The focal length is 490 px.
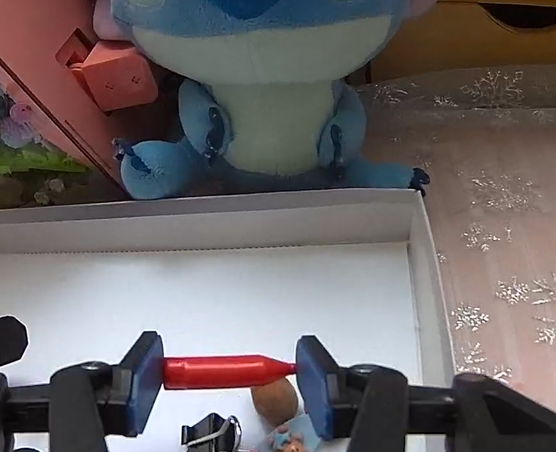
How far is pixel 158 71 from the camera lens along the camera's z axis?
253 mm

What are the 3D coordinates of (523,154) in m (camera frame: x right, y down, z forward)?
(0.150, -0.043, 0.268)

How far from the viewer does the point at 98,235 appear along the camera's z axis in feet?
0.830

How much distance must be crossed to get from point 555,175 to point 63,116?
0.279 m

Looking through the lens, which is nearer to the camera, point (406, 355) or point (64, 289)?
point (406, 355)

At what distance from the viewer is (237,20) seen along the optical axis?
186 millimetres

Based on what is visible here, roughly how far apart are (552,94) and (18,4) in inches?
13.13

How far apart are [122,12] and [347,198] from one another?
0.141 meters

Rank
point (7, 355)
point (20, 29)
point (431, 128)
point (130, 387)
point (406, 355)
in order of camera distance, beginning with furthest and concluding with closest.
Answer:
point (431, 128) → point (20, 29) → point (406, 355) → point (7, 355) → point (130, 387)

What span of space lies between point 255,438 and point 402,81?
9.10 inches

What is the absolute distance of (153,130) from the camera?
0.901 feet

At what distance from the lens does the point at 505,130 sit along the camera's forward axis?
283 mm

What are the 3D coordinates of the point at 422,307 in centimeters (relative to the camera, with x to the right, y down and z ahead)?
(6.2, 3.4, 20.2)

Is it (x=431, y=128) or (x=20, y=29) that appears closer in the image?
(x=20, y=29)

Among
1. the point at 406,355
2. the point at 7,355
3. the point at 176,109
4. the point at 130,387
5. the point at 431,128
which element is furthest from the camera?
the point at 431,128

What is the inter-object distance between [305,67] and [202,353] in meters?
0.135

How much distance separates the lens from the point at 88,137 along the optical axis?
25.0 centimetres

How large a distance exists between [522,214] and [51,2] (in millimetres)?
292

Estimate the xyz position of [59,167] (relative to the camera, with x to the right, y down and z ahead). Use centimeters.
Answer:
(-12.7, -3.4, 26.3)

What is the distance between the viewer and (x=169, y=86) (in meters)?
0.262

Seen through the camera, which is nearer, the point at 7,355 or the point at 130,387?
the point at 130,387

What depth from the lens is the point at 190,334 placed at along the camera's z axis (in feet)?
0.715

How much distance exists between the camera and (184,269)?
0.245 metres
